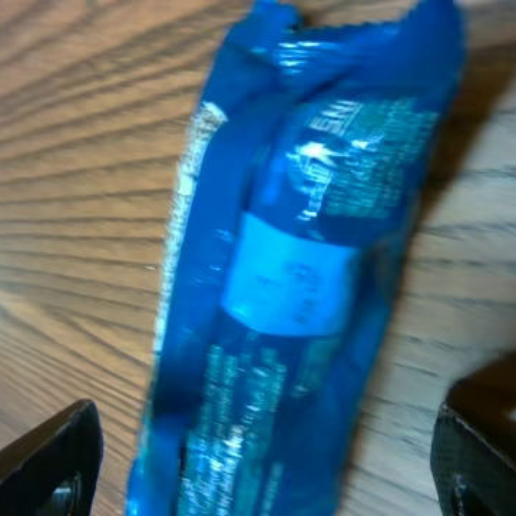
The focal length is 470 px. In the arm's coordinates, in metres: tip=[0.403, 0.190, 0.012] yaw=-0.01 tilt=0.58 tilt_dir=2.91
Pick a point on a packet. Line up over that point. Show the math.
Packet: at (300, 237)
Going straight down, the gripper lands at: (264, 426)
Error right in the image ≈ 0.013 m
Error up in the image ≈ 0.044 m
Image right, in the arm's axes = (cos(yaw), sin(yaw)) = (cos(-0.01), sin(-0.01)) = (1.000, -0.010)
Image up, in the arm's axes = (-sin(yaw), cos(yaw)) = (0.010, 1.000)
Move = error right × image right + error up × image up = 0.013 × (1.000, -0.010) + 0.044 × (0.010, 1.000) = (0.013, 0.044) m
Target = tip + move = (0.403, 0.190) + (0.013, 0.044) = (0.416, 0.234) m
Length of the move = √(0.013² + 0.044²) = 0.046 m
Lined up before moving (within 0.02 m)? 0.046 ≥ 0.02, so no
